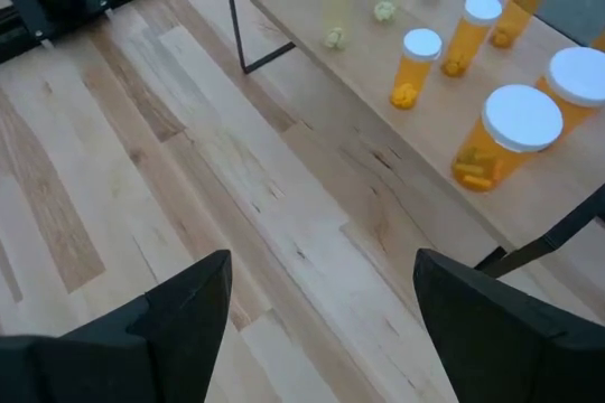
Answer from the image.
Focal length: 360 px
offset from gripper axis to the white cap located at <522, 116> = Right 12.8 cm and up 2.8 cm.
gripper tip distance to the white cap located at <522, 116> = 18.1 cm.
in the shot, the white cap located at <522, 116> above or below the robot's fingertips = Above.
